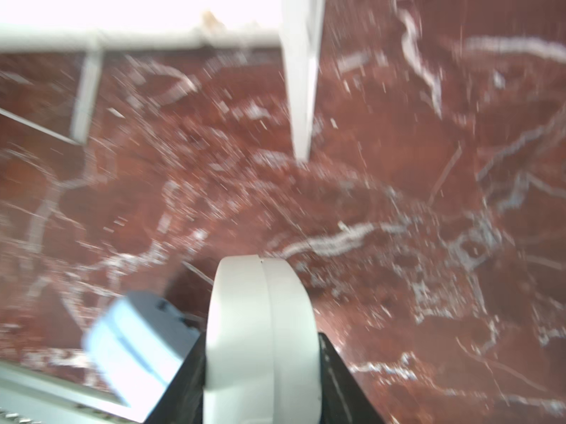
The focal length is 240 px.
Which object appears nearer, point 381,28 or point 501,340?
point 501,340

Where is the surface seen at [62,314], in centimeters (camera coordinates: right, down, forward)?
(-26.0, 11.3, 25.8)

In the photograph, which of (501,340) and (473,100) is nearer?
(501,340)

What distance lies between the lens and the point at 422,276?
9.11 inches

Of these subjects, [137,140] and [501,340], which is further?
[137,140]

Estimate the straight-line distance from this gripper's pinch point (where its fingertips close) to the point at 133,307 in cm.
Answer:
12.7

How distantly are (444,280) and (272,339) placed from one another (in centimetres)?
21.2

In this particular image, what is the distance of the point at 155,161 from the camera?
0.270 m

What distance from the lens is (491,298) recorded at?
0.225 meters

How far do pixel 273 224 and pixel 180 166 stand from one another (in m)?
0.126

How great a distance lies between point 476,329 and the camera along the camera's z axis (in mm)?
223

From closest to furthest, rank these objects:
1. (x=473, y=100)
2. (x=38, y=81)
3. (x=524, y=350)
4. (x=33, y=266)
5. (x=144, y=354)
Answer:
(x=144, y=354) < (x=524, y=350) < (x=473, y=100) < (x=33, y=266) < (x=38, y=81)

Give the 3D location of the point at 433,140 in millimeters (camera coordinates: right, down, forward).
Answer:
(144, -65, 245)

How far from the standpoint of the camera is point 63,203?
0.901 feet

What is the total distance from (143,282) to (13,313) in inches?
7.10

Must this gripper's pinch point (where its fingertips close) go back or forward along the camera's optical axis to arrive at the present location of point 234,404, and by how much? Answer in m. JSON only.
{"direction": "back", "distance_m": 0.026}

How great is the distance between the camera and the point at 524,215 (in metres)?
0.231

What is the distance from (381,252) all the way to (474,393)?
0.416ft

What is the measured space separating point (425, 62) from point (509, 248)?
18.2cm

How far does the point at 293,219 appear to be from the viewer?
24.8cm

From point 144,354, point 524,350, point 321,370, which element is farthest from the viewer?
point 524,350

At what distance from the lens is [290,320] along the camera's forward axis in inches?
3.29

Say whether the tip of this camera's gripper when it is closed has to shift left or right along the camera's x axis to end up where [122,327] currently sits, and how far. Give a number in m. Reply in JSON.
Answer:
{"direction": "left", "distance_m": 0.105}

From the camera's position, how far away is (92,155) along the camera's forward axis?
10.98 inches

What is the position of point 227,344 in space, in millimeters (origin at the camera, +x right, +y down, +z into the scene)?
(-18, 39, 75)

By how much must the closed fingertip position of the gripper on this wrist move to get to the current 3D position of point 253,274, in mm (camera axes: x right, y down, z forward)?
(-4, -26, 2)

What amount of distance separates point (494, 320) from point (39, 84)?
1.918ft
